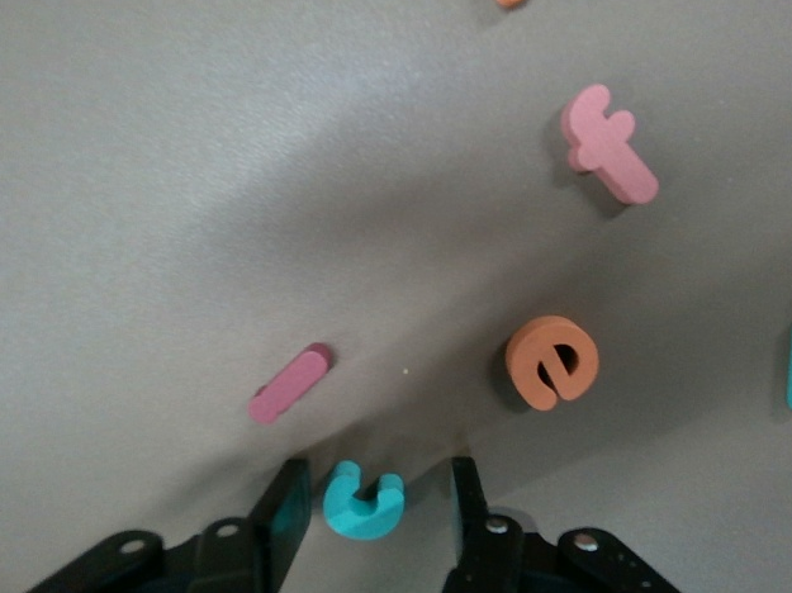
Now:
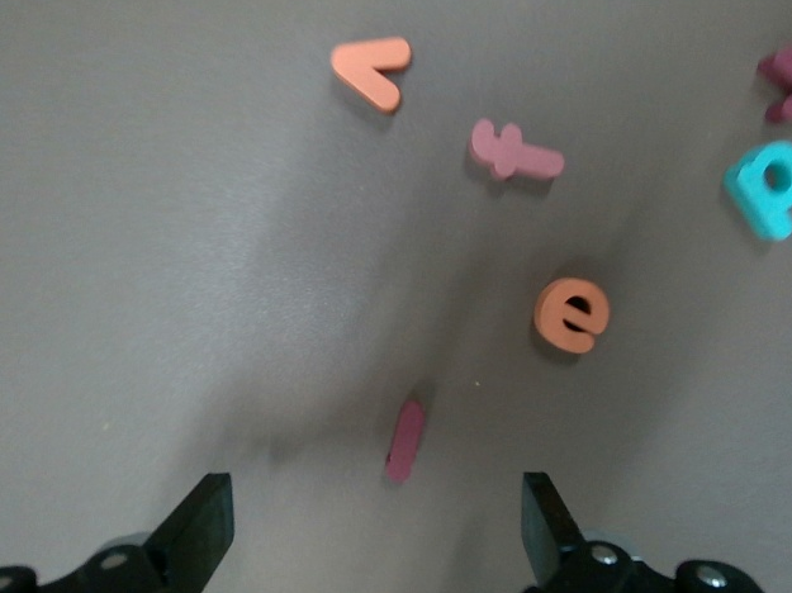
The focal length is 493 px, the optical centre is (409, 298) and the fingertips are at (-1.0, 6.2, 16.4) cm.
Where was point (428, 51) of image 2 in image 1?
out of view
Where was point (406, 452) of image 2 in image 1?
[283, 396]
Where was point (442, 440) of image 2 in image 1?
[332, 406]
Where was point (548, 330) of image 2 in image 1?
[516, 363]
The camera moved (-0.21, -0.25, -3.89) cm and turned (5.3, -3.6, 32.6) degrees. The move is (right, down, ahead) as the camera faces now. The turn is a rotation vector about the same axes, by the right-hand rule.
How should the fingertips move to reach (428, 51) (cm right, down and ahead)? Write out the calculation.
Same point in image 1: out of view, so can't triangulate
Estimated depth ~ 16.7 cm
Right of the camera = (x - centre x) * depth / focal length = (428 - 409) * 16.7 / 493 = 0.6 cm
Down from the camera = (y - centre y) * depth / focal length = (51 - 298) * 16.7 / 493 = -8.4 cm
Offset = (right, down, depth) - fingertips = (0.6, -8.4, 16.7) - (-1.0, 6.2, 16.4) = (1.6, -14.6, 0.3) cm
Between the fingers? no
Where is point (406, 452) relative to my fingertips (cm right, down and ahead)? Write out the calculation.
Same point in image 1: (283, 396)
Lens distortion: small
With the camera's turn undone = (283, 396) rotated by (-5.3, 3.6, -32.6) degrees = (397, 486)
Parallax in y = 486 - 452 = 34 px
Pixels from centre = 486 - 298 = 188 px
Depth = (focal length * move down - pixels from centre * move ahead) / parallax = (493 * (-0.25) - 188 * (-3.89)) / 34 = (-123.25 - (-731.32)) / 34 = 608.07 / 34 = 17.9 cm
Right of the camera = (x - centre x) * depth / focal length = (406 - 409) * 17.9 / 493 = -0.1 cm
Down from the camera = (y - centre y) * depth / focal length = (452 - 298) * 17.9 / 493 = 5.6 cm
Offset = (right, down, depth) - fingertips = (-0.1, 5.6, 17.9) - (-1.0, 6.2, 16.4) = (0.9, -0.6, 1.5) cm
Between the fingers? no
